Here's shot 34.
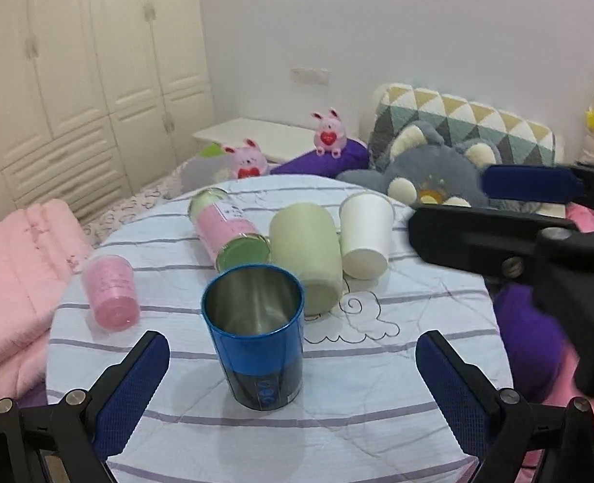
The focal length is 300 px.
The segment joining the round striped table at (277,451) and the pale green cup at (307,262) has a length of 16.9 centimeters.
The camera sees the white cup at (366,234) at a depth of 31.7 centimeters.
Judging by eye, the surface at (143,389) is 8.4 centimeters from the camera.
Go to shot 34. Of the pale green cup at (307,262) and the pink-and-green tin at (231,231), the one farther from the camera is the pink-and-green tin.
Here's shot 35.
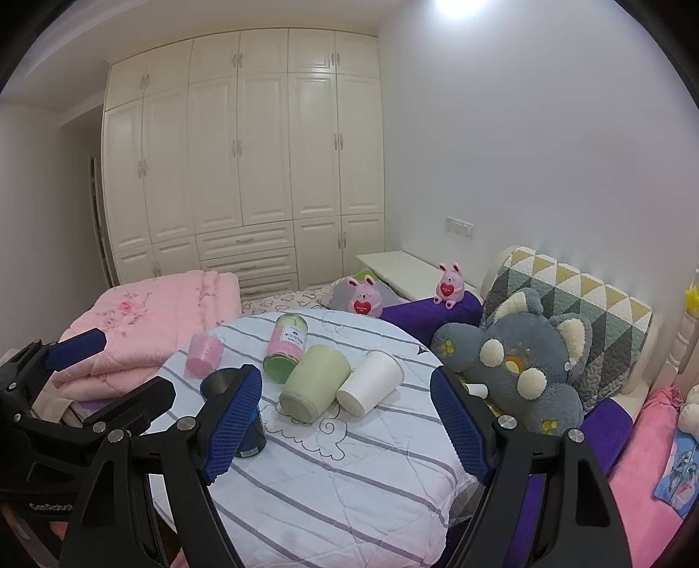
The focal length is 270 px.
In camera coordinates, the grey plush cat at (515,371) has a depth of 66.7 centimeters.
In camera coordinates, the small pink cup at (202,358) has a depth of 41.9 centimeters.
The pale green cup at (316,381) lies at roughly 35.7 centimeters from the camera.
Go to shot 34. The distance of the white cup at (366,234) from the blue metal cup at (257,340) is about 19.4 centimeters.
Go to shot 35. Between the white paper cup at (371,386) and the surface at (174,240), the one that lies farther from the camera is the surface at (174,240).
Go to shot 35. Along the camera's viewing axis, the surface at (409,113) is 155.1 centimeters out.
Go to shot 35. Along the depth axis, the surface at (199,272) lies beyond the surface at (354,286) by 64.6 centimeters.
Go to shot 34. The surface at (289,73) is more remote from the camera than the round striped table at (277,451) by 124.8 centimeters.
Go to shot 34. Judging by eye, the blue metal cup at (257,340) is 16.2 centimeters from the camera.
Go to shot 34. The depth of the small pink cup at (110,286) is 27.1 centimeters.
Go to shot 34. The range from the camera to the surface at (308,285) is 26.7 centimeters.
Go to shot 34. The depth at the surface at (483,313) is 27.9 centimeters.
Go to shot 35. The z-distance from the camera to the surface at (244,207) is 187.7 centimeters.
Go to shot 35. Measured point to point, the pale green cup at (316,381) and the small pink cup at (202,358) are 21.8 centimeters apart.
